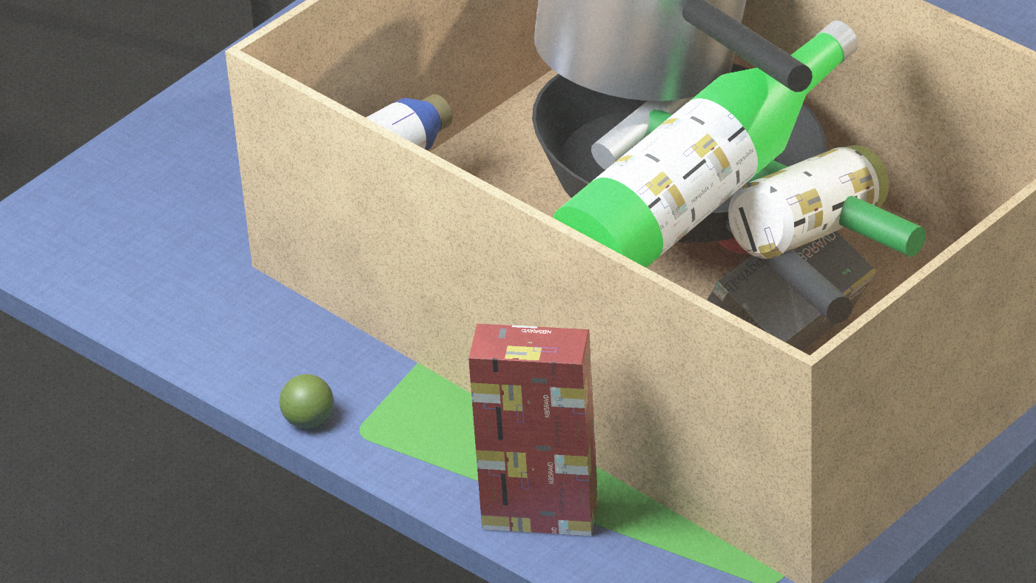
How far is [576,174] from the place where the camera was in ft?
9.585

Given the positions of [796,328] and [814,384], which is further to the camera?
[796,328]

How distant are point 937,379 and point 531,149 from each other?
0.550 meters

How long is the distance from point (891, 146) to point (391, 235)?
0.437 metres

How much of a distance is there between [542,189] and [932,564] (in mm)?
1030

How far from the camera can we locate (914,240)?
9.074 feet

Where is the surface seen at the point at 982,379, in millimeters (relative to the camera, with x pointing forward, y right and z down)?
(2730, 351, 66)

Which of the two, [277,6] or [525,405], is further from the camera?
[277,6]

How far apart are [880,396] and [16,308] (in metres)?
0.778

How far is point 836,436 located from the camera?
259.7 cm

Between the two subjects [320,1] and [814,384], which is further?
[320,1]

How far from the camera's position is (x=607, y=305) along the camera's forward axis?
2.664m

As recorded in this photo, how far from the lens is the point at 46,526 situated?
402.9 centimetres

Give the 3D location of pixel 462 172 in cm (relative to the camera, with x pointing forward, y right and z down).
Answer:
(272.0, -4.2, -9.0)

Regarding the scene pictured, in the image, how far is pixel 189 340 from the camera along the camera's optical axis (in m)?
2.928

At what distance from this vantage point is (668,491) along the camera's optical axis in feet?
8.964

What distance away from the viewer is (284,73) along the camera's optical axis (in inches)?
114.64
